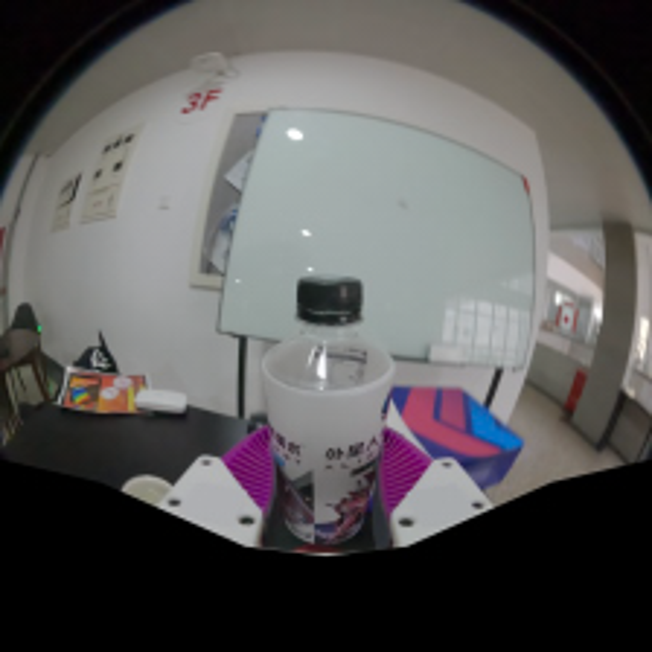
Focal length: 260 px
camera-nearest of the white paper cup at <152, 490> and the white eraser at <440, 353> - the white paper cup
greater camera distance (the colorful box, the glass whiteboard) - the glass whiteboard
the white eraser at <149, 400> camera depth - 454 mm
